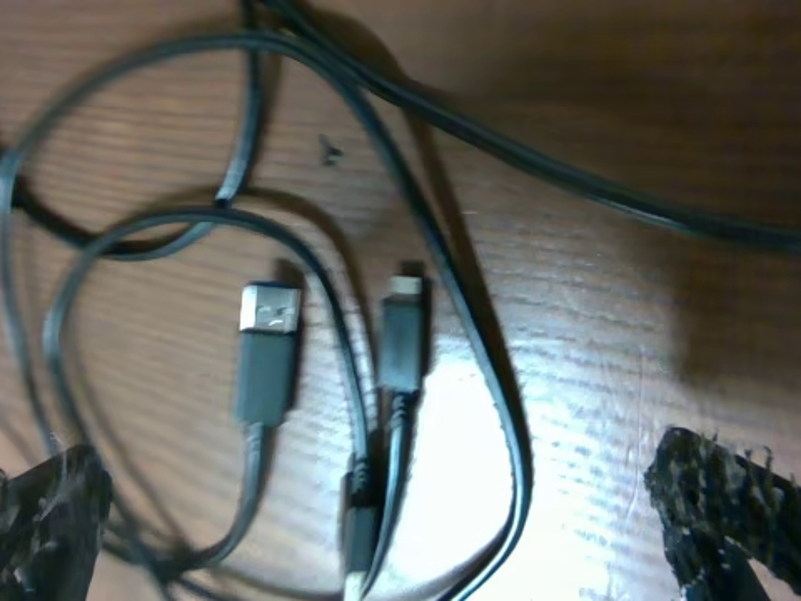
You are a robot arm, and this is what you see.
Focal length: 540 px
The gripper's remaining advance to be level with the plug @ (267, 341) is 5.3cm.
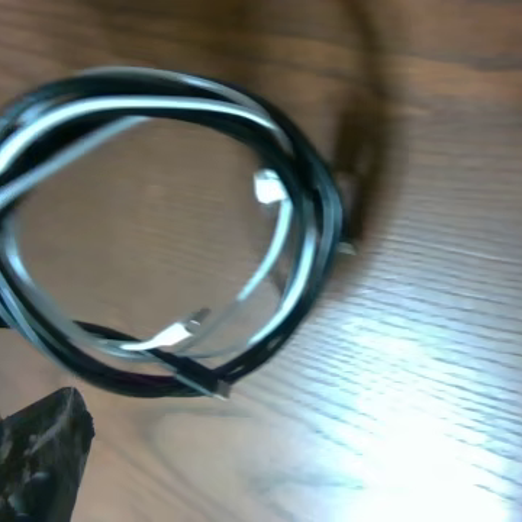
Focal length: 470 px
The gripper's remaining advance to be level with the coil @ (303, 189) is 10.0cm.
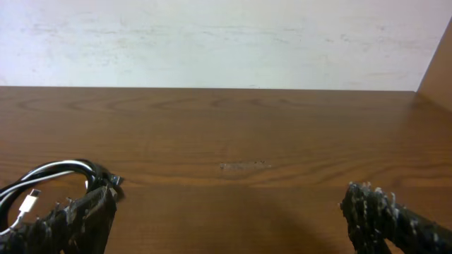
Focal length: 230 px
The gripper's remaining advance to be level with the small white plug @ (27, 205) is 11.4cm.
